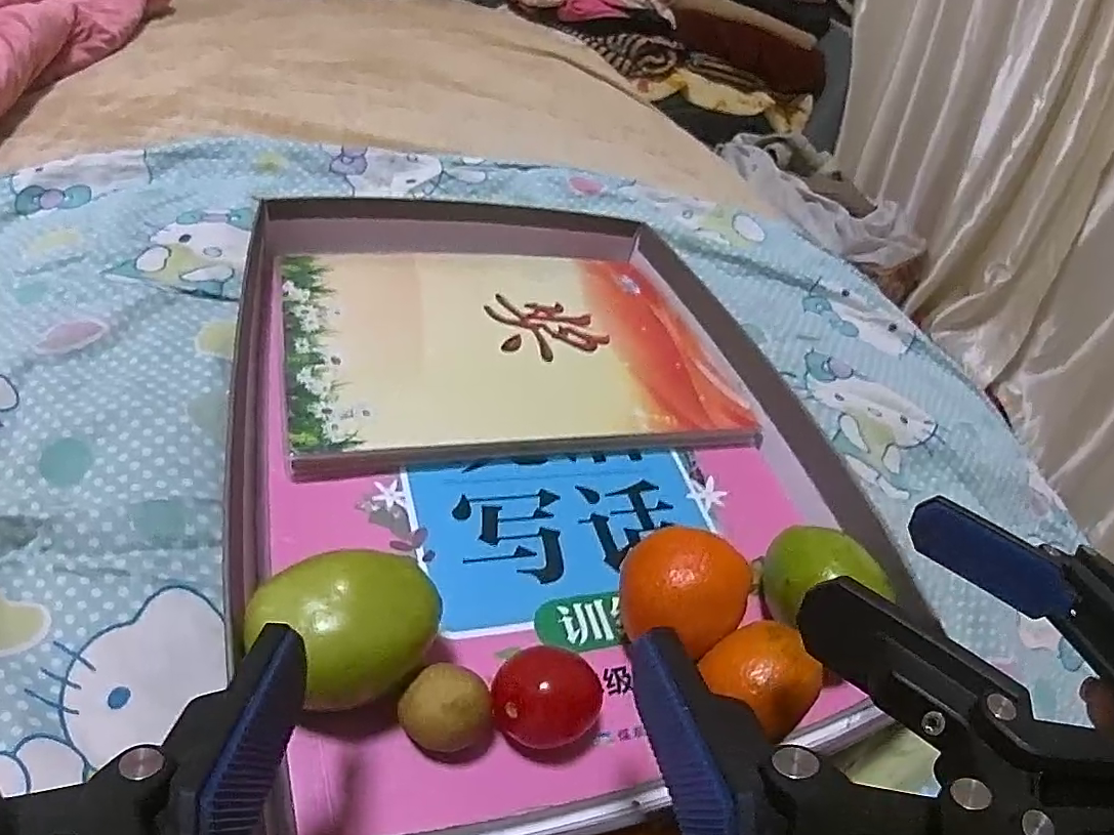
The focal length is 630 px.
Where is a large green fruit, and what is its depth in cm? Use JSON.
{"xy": [340, 629], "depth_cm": 14.1}
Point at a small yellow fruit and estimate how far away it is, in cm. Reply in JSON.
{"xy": [445, 706], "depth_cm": 14.6}
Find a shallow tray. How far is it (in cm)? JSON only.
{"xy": [243, 429], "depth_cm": 19.6}
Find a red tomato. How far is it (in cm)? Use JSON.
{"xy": [547, 696], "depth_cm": 15.1}
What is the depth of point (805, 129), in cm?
141.4
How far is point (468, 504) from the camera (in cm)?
21.7
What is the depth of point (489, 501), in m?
0.219
